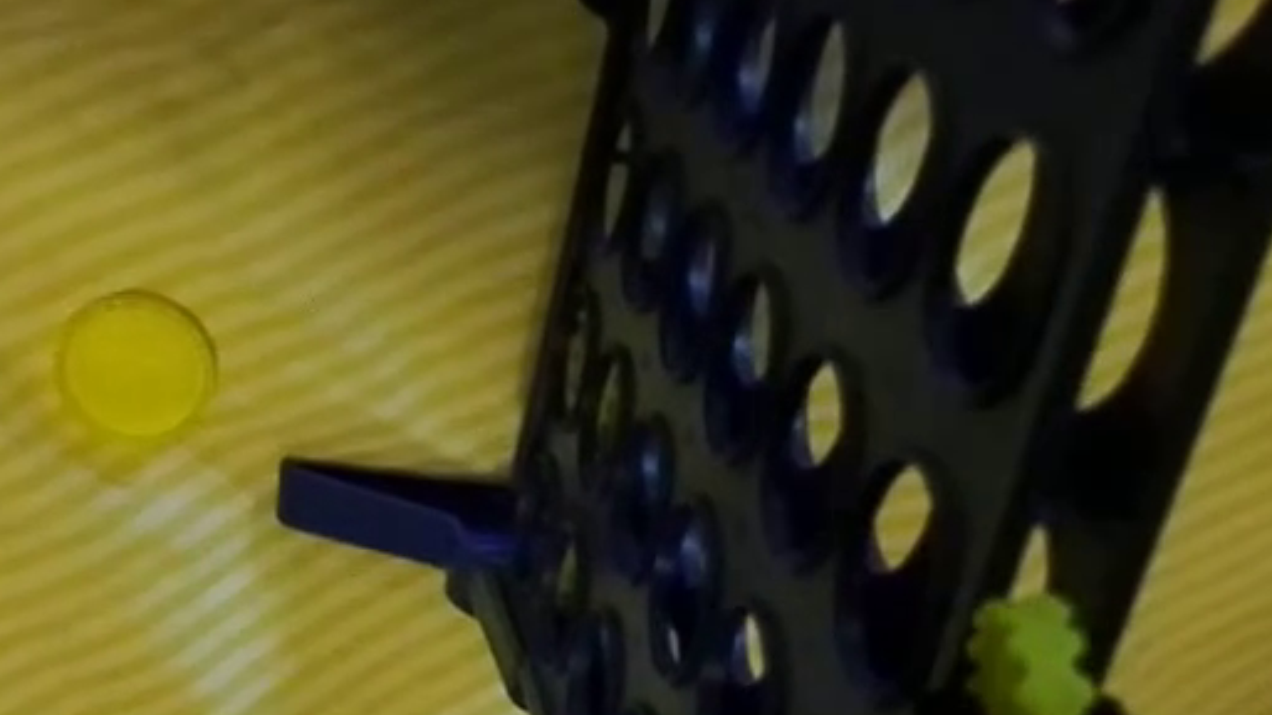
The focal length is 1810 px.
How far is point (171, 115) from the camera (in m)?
0.363
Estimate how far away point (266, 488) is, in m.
0.402
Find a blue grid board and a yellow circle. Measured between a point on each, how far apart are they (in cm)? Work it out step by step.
Blue grid board: pixel (733, 634), depth ≈ 23.8 cm
Yellow circle: pixel (139, 342), depth ≈ 38.1 cm
Gap in the image plane ≈ 13.5 cm
Depth gap = 38.1 − 23.8 = 14.3 cm
Straight-line distance = √(gap in the image plane² + depth gap²) = √(13.5² + 14.3²) = 19.7 cm
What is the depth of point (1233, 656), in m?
0.468
